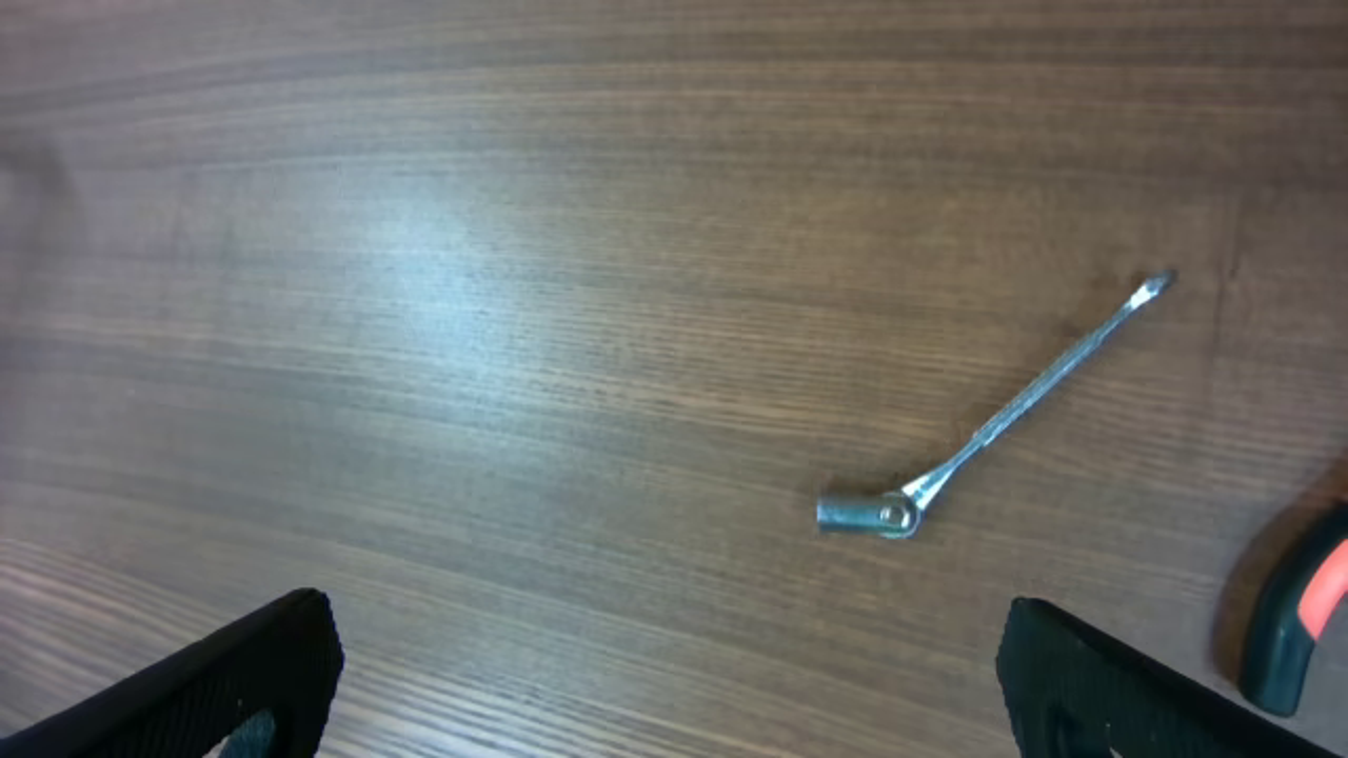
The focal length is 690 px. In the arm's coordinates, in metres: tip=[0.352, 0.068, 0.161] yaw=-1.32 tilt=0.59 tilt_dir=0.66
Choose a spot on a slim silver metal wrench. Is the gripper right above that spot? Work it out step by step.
Slim silver metal wrench: pixel (887, 514)
Going straight down, the gripper lands at: (787, 514)
Error right in the picture ~ 0.036 m
Error up in the picture ~ 0.002 m
Picture right, in the arm's axes = (cos(yaw), sin(yaw)) = (cos(-1.32), sin(-1.32)) = (0.248, -0.969)
Picture up, in the arm's axes = (-sin(yaw), cos(yaw)) = (0.969, 0.248)
Move = error right * picture right + error up * picture up = 0.036 * (0.248, -0.969) + 0.002 * (0.969, 0.248) = (0.011, -0.034) m
Target = tip + move = (0.352, 0.068) + (0.011, -0.034) = (0.363, 0.034) m
Length of the move = sqrt(0.011**2 + (-0.034)**2) = 0.036 m
Lined up (within 0.02 m)? 0.036 >= 0.02, so no
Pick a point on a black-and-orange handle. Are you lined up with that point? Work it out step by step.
Black-and-orange handle: pixel (1309, 582)
Going straight down, the gripper lands at: (787, 514)
Error right in the picture ~ 0.155 m
Error up in the picture ~ -0.014 m
Picture right, in the arm's axes = (cos(yaw), sin(yaw)) = (cos(-1.32), sin(-1.32)) = (0.248, -0.969)
Picture up, in the arm's axes = (-sin(yaw), cos(yaw)) = (0.969, 0.248)
Move = error right * picture right + error up * picture up = 0.155 * (0.248, -0.969) + (-0.014) * (0.969, 0.248) = (0.025, -0.154) m
Target = tip + move = (0.352, 0.068) + (0.025, -0.154) = (0.377, -0.086) m
Length of the move = sqrt(0.025**2 + (-0.154)**2) = 0.156 m
Lined up (within 0.02 m)? 0.156 >= 0.02, so no
